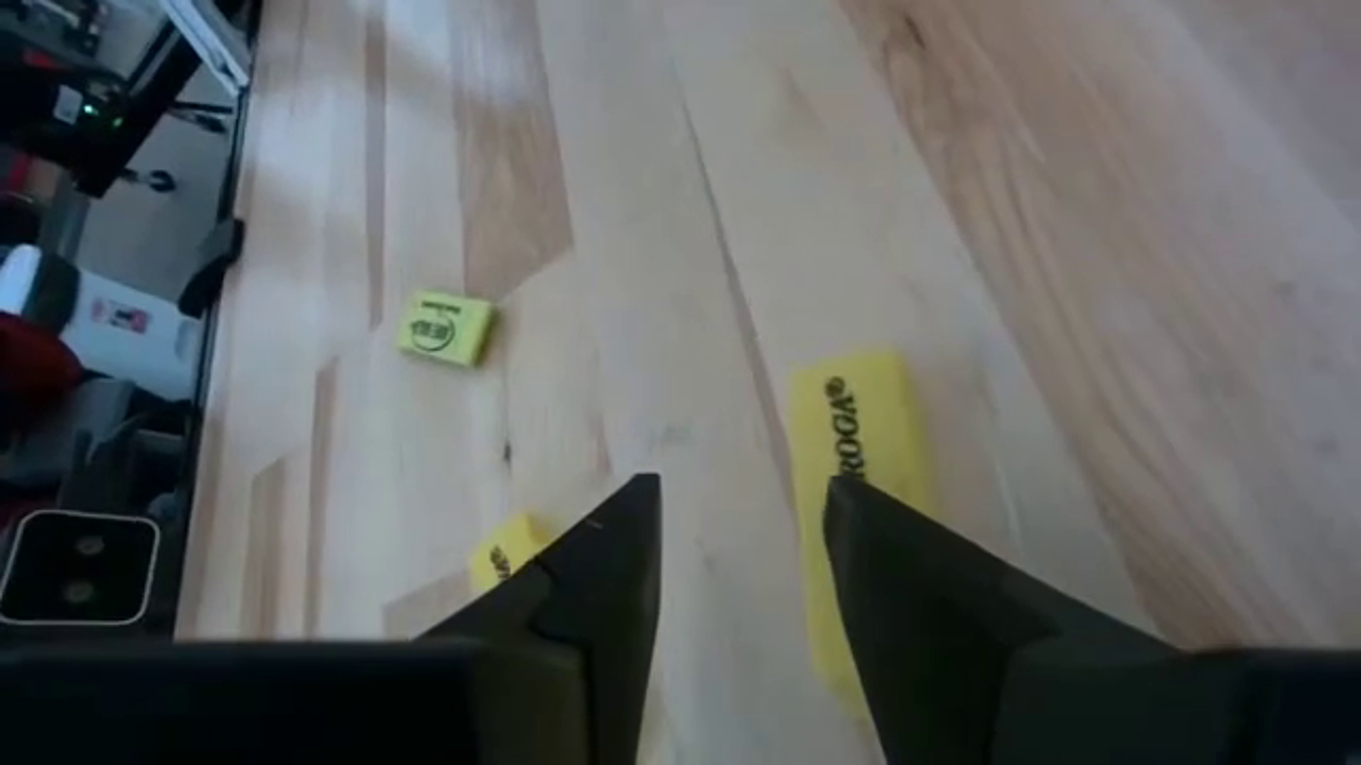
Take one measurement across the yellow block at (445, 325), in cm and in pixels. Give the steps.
Actual span ≈ 1.9 cm
Endpoints: (438, 357), (453, 295)
Span in the image = sqrt((453 - 438)^2 + (357 - 295)^2) = 64 px
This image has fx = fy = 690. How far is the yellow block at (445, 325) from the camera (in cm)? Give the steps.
Depth = focal length * actual span / span in the image = 690 * 1.9 / 64 = 20.5 cm
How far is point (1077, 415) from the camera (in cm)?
10.6
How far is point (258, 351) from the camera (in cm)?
30.6
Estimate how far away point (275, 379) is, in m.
0.287
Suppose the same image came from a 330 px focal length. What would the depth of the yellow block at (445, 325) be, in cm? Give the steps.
Depth = focal length * actual span / span in the image = 330 * 1.9 / 64 = 9.8 cm
